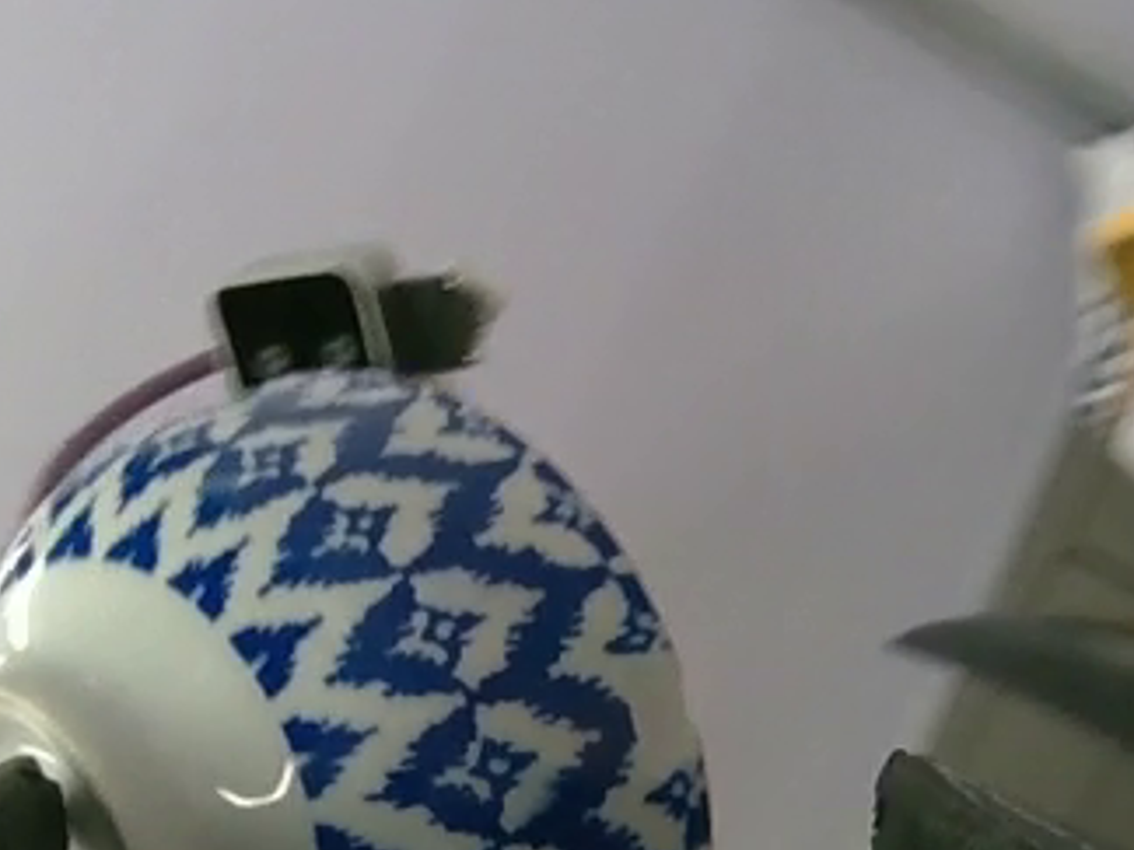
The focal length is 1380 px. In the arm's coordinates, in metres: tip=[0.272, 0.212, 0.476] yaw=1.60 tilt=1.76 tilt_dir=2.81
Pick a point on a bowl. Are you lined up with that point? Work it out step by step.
Bowl: at (337, 673)
Going straight down, the gripper lands at: (469, 781)
Gap right in the picture ≈ 0.007 m (measured in the arm's xy plane; from this camera angle, the point appears left of the landing spot)
Gap up in the picture ≈ -0.002 m
Picture right, in the arm's axes = (cos(yaw), sin(yaw)) = (cos(1.60), sin(1.60)) = (-0.029, 1.000)
Picture up, in the arm's axes = (-sin(yaw), cos(yaw)) = (-1.000, -0.029)
Move = gap right · picture right + gap up · picture up = 0.007 · (-0.029, 1.000) + (-0.002) · (-1.000, -0.029) = (0.002, 0.007) m
Goal = tip + move = (0.272, 0.212) + (0.002, 0.007) = (0.274, 0.219) m
Length of the move = √(0.002² + 0.007²) = 0.007 m
Lined up (within 0.02 m)? 0.007 < 0.02, so yes
